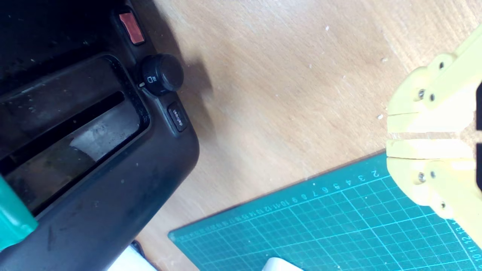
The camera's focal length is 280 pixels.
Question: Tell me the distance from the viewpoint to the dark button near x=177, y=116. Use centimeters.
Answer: 29.1 cm

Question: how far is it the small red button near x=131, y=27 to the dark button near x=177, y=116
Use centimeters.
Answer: 9.1 cm

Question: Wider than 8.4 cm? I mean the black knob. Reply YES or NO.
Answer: NO

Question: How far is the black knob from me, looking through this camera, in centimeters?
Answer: 25.0 cm

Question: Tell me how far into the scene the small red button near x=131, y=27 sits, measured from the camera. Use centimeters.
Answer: 25.4 cm

